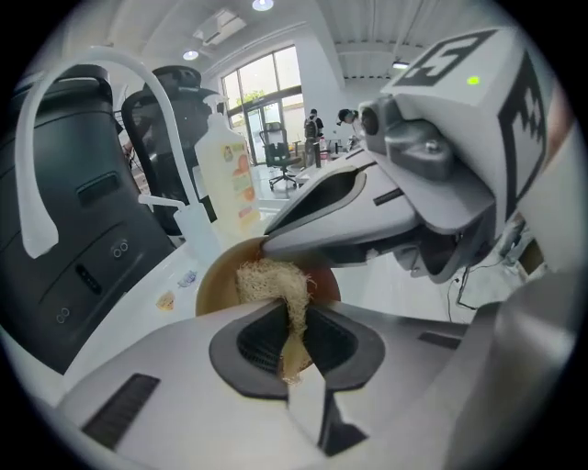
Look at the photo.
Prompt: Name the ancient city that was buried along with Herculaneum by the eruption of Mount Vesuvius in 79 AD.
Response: Pompeii

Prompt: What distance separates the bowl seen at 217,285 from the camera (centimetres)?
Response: 9.3

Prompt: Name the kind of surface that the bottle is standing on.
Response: A white tabletop

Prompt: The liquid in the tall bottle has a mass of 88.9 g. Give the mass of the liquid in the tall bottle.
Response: 88.9 g

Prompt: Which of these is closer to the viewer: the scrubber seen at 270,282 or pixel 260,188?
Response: scrubber seen at 270,282

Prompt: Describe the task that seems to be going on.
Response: A robot seems to be cleaning a bowl with a fibrous scrubber.

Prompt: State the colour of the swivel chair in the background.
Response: The swivel chair is black.

